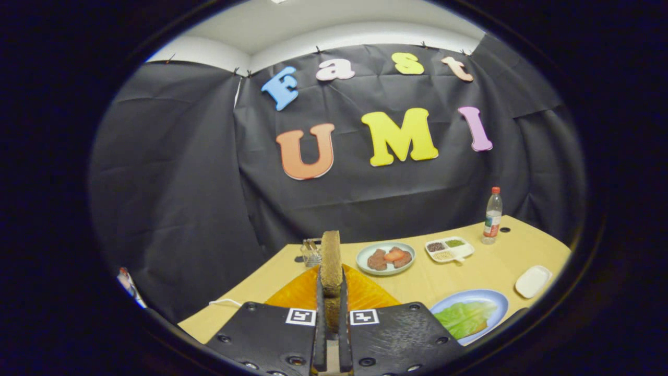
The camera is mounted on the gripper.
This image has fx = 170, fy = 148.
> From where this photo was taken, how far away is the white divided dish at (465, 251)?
Approximately 40.7 cm.
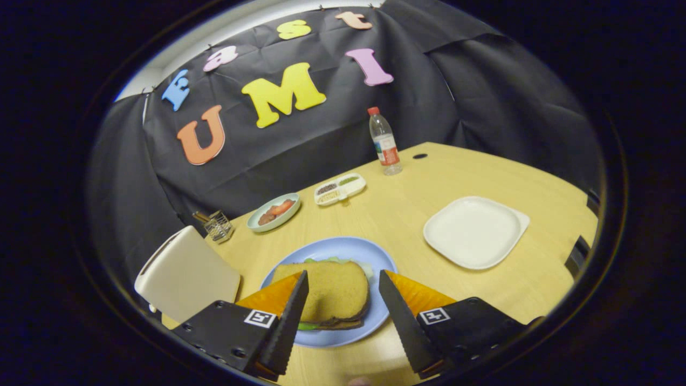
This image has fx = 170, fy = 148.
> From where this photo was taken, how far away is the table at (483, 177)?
Approximately 33.3 cm.
